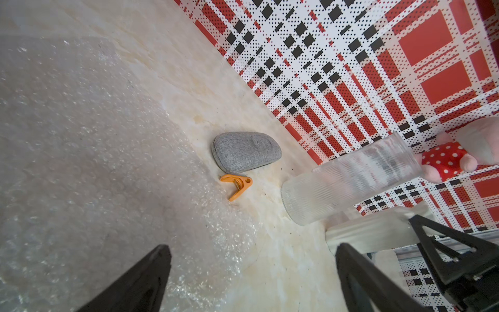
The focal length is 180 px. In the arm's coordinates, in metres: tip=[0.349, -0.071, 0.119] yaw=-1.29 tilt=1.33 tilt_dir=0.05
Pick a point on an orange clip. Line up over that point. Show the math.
Orange clip: at (243, 182)
Where the gripper would land: (168, 283)
Error right in the picture ≈ 0.067 m
Error up in the picture ≈ 0.122 m
Picture right, in the arm's axes = (cos(yaw), sin(yaw)) = (cos(-1.29), sin(-1.29)) = (0.277, -0.961)
Picture up, in the arm's axes = (-sin(yaw), cos(yaw)) = (0.961, 0.277)
Move = error right × picture right + error up × picture up = 0.067 × (0.277, -0.961) + 0.122 × (0.961, 0.277) = (0.136, -0.031) m
New position = tip + move = (0.349, -0.071) + (0.136, -0.031) = (0.485, -0.102) m
Length of the move = √(0.136² + (-0.031)²) = 0.139 m
Already lined up (within 0.02 m)? 0.139 ≥ 0.02, so no
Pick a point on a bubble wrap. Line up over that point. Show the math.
Bubble wrap: at (108, 187)
Where the gripper would land: (168, 283)
Error right in the picture ≈ -0.074 m
Error up in the picture ≈ 0.057 m
Picture right, in the arm's axes = (cos(yaw), sin(yaw)) = (cos(-1.29), sin(-1.29)) = (0.277, -0.961)
Picture up, in the arm's axes = (-sin(yaw), cos(yaw)) = (0.961, 0.277)
Move = error right × picture right + error up × picture up = -0.074 × (0.277, -0.961) + 0.057 × (0.961, 0.277) = (0.034, 0.087) m
New position = tip + move = (0.349, -0.071) + (0.034, 0.087) = (0.383, 0.016) m
Length of the move = √(0.034² + 0.087²) = 0.093 m
Already lined up (within 0.02 m)? 0.093 ≥ 0.02, so no
